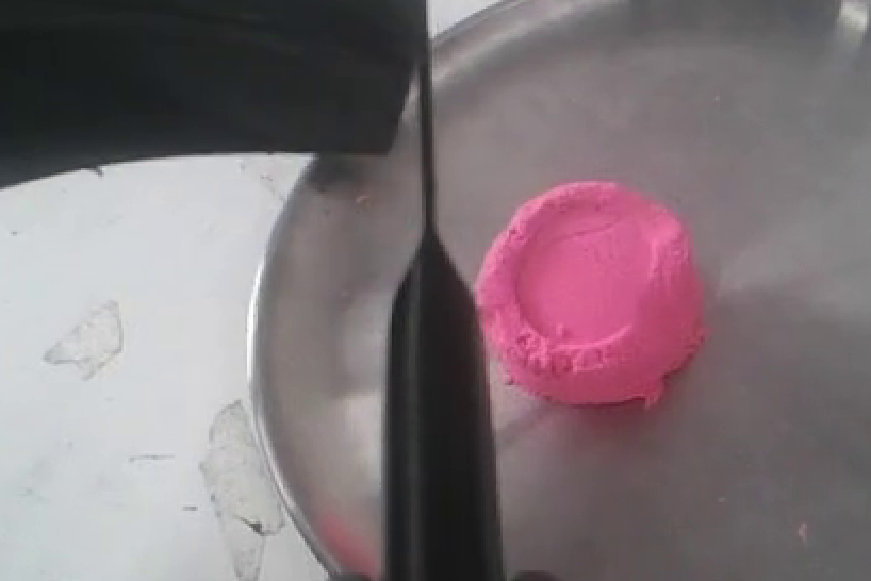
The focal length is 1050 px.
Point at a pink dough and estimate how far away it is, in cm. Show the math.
Pixel: (588, 286)
Edges: (590, 181), (590, 403)
Apparent size = 403 − 181 = 222 px
Actual size ≈ 7.0 cm
Distance from the camera = focal length × actual size ÷ apparent size = 1050 × 7.0 ÷ 222 = 33.1 cm
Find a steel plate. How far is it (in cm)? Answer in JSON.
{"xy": [859, 488], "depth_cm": 31.1}
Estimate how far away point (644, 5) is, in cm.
39.9
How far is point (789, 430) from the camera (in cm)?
32.3
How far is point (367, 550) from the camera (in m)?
0.324
